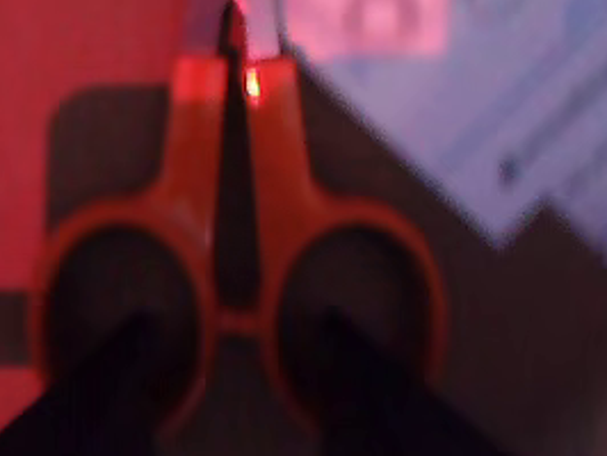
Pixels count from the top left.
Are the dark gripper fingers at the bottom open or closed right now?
They look open.
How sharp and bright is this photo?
Blurry and dim, with a reddish tint.
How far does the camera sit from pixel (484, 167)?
134 mm
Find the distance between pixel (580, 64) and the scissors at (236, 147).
44 mm
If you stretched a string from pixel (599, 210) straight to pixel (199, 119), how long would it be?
53 mm
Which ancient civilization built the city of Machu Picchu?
The Inca.
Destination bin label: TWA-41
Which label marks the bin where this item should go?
It should go to the bin labelled TWA-41.
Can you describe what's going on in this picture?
A pair of scissors with orange handles lies on a dark surface, with two dark gripper fingers reaching in from the bottom. There is a red area on the left and a pale sheet that looks like printed paper at the upper right.
